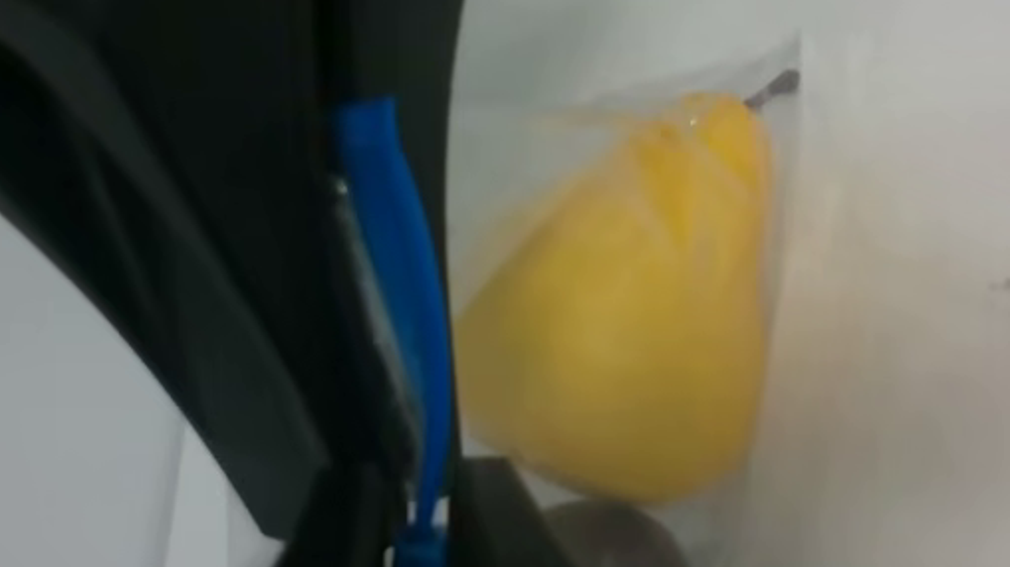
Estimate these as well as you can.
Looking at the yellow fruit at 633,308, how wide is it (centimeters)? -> 6 centimeters
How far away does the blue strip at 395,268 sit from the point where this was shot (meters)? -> 0.12 meters
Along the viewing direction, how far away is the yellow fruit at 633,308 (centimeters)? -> 23 centimeters
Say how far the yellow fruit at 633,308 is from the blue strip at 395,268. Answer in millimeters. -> 120 millimeters
